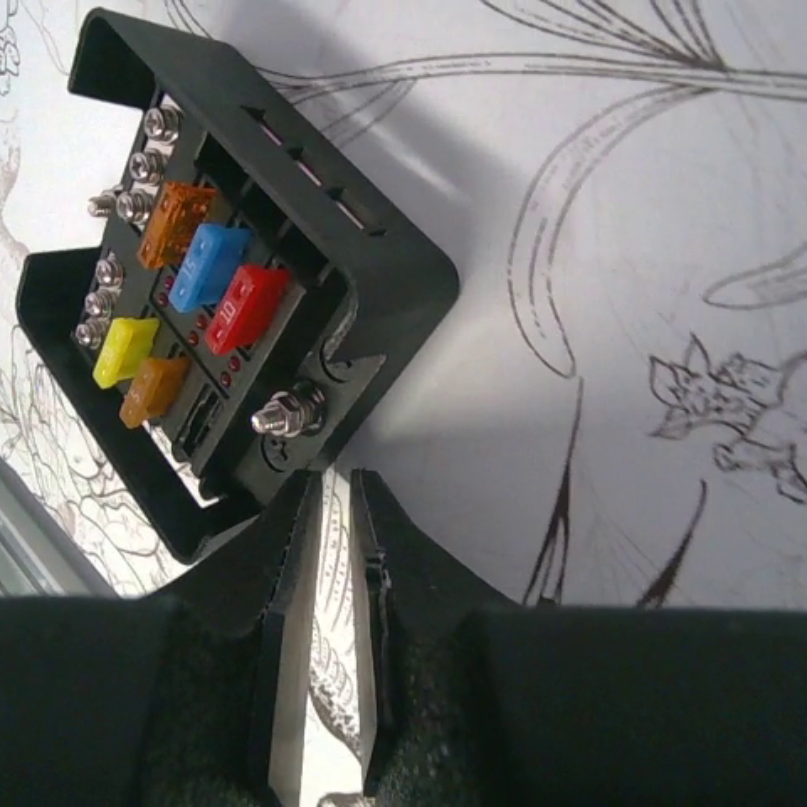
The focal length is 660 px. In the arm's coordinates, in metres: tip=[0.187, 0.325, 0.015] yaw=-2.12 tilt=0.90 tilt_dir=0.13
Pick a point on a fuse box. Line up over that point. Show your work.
Fuse box: pixel (256, 295)
Where the gripper would land: (348, 475)
Gap right in the image: about 0.003 m
Gap up in the image: about 0.044 m
Image right, in the arm's axes = (cos(yaw), sin(yaw)) = (cos(-2.12), sin(-2.12)) = (-0.522, -0.853)
Image up, in the arm's axes = (-sin(yaw), cos(yaw)) = (0.853, -0.522)
Move = gap right * image right + gap up * image up = 0.003 * (-0.522, -0.853) + 0.044 * (0.853, -0.522) = (0.036, -0.026) m
Target = tip + move = (0.187, 0.325) + (0.036, -0.026) = (0.223, 0.299) m
Distance to move = sqrt(0.036^2 + (-0.026)^2) = 0.044 m
Lined up before moving (within 0.02 m)? 0.044 >= 0.02, so no
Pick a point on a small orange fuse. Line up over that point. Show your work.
Small orange fuse: pixel (184, 202)
Where the gripper would land: (348, 475)
Gap right in the image: about -0.017 m
Gap up in the image: about 0.061 m
Image right, in the arm's axes = (cos(yaw), sin(yaw)) = (cos(-2.12), sin(-2.12)) = (-0.522, -0.853)
Image up, in the arm's axes = (-sin(yaw), cos(yaw)) = (0.853, -0.522)
Move = gap right * image right + gap up * image up = -0.017 * (-0.522, -0.853) + 0.061 * (0.853, -0.522) = (0.061, -0.017) m
Target = tip + move = (0.187, 0.325) + (0.061, -0.017) = (0.248, 0.308) m
Distance to move = sqrt(0.061^2 + (-0.017)^2) = 0.063 m
Lined up before moving (within 0.02 m)? 0.063 >= 0.02, so no
